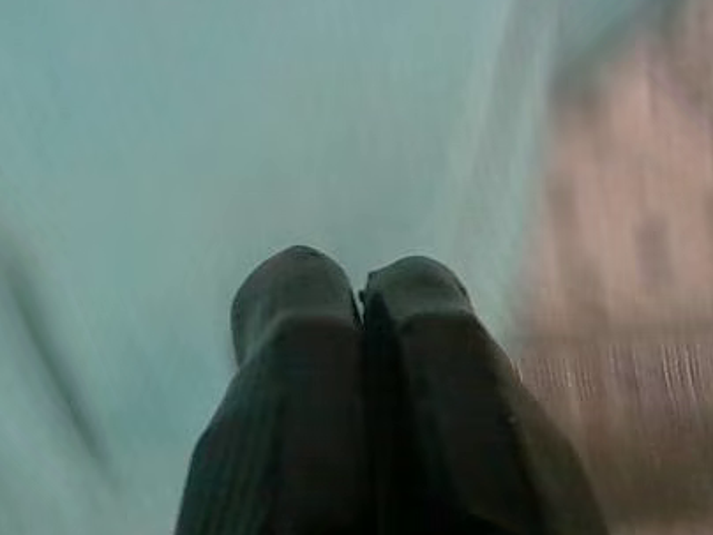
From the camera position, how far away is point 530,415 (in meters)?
0.067

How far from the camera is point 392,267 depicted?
9.7 centimetres

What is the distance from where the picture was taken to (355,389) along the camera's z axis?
0.069 meters

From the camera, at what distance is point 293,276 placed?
0.089m

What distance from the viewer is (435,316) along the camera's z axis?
0.076 meters

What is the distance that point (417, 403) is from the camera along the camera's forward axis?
0.213ft

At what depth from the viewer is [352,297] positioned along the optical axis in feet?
0.306

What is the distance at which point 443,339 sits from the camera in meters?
0.072

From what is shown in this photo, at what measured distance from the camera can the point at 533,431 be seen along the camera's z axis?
0.065 metres
